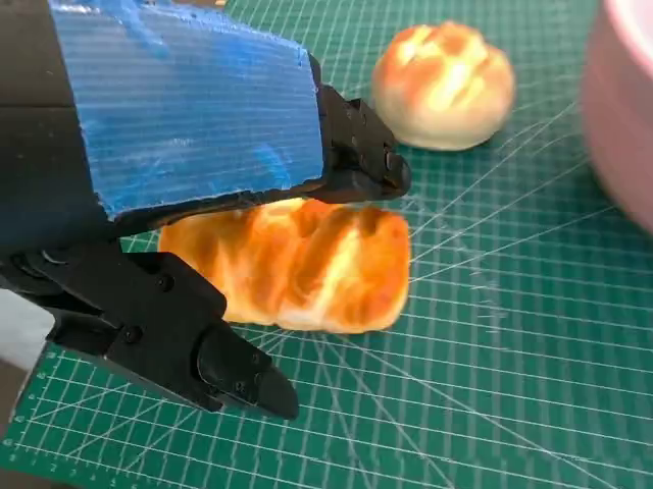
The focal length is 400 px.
1. With fingers that open to 20cm, is the round bun @ (444, 86) too wide for the gripper to close around it? Answer yes or no.
No
2. From the camera's view, does the long golden bread loaf @ (297, 267) sit to the right or to the left of the round bun @ (444, 86)?
Left
3. Take the round bun @ (444, 86) as the reference point: in the frame, is the long golden bread loaf @ (297, 267) up or down from it?
Down
